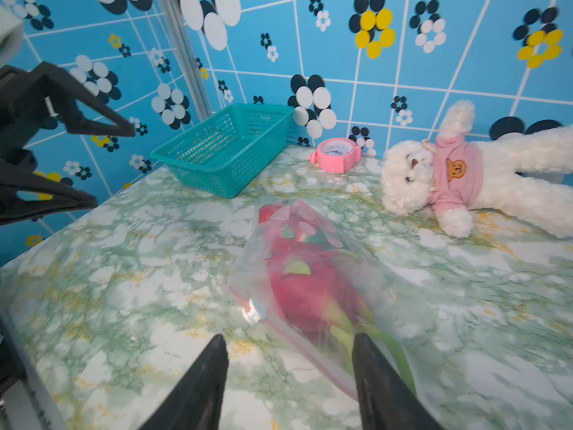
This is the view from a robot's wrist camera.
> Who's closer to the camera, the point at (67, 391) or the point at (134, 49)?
the point at (67, 391)
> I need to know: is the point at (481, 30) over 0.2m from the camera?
yes
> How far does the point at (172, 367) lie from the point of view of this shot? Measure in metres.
0.33m
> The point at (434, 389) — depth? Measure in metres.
0.28m
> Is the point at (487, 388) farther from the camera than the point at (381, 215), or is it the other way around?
the point at (381, 215)
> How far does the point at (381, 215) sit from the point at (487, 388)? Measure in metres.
0.28m
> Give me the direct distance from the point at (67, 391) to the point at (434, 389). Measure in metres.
0.47m
